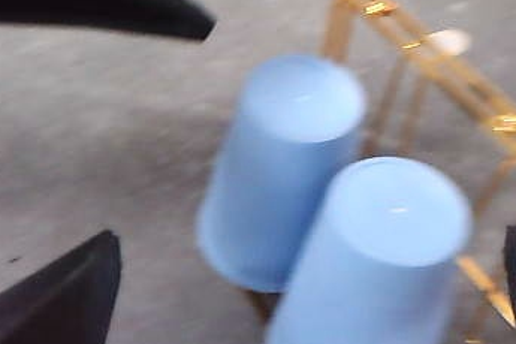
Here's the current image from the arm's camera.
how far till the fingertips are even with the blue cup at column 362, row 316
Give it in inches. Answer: 4.4 in
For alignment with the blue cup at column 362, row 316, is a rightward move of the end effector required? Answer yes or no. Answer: yes
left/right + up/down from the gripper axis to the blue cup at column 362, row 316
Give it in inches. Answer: right 0.7 in; down 4.3 in
